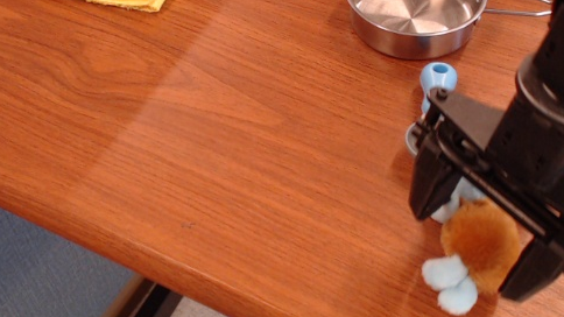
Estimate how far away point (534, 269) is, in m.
0.303
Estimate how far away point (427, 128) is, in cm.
33.3
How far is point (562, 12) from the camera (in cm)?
25.4
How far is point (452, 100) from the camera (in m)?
0.320
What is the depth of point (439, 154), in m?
0.319
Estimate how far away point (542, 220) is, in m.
0.303
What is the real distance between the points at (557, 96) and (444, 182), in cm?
9.2
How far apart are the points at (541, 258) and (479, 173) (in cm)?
4.4
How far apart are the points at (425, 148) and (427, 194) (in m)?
0.026
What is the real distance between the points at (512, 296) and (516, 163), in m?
0.071
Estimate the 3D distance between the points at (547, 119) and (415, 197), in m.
0.100
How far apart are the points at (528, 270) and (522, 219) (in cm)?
2.2
